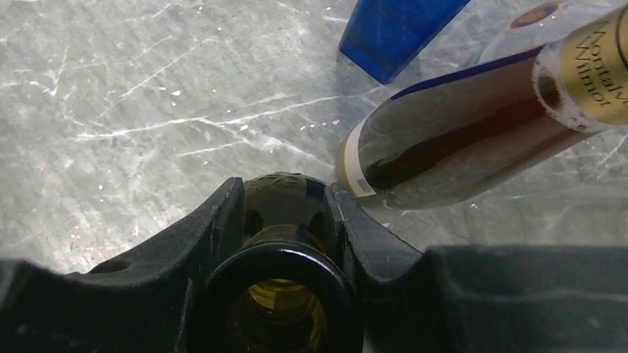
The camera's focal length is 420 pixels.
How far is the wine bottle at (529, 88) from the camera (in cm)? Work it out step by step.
Real size ~ 3.7 cm
Edges: (515, 54), (556, 152)
Size in the image = sqrt((556 - 515)**2 + (152 - 54)**2) = 106 px
Distance from the camera = focal length * real size / size in the image = 420 * 3.7 / 106 = 14.7 cm
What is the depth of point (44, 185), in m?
0.348
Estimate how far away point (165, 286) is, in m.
0.068
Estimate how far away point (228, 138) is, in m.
0.369
